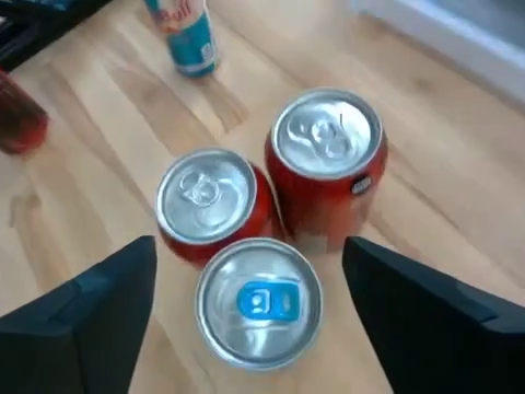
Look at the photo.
Prompt: If x-coordinates increased from the right edge toward the left edge, would the blue can at (179, 26) have a lower x-coordinate than the glossy metal can at (260, 289)?
Response: no

Prompt: Is it correct to say that the glossy metal can at (260, 289) sits farther from the camera than the blue can at (179, 26)?
Response: no

Prompt: From the camera's view, which side of the glossy metal can at (260, 289) faces away from the blue can at (179, 26), right or left, so a sideways reach there won't hit the blue can at (179, 26)?
Response: right

